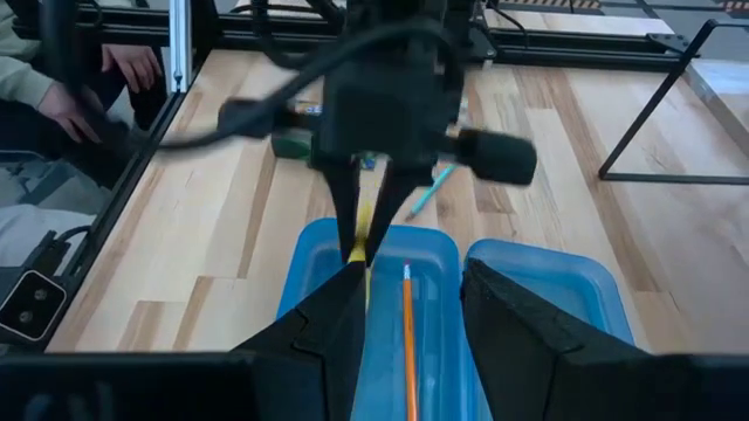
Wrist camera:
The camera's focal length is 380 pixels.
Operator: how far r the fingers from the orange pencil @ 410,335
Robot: about 220 mm
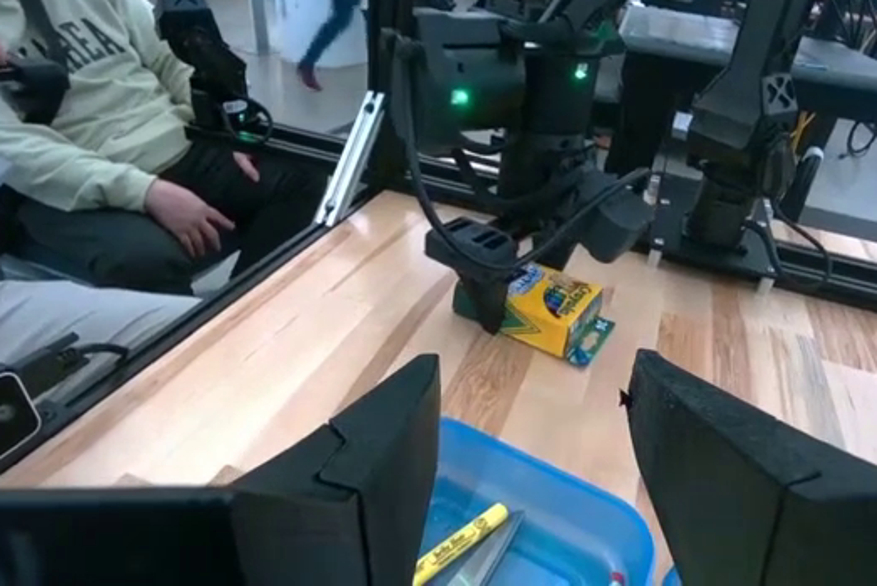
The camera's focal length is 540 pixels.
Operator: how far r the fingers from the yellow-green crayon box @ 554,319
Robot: about 290 mm
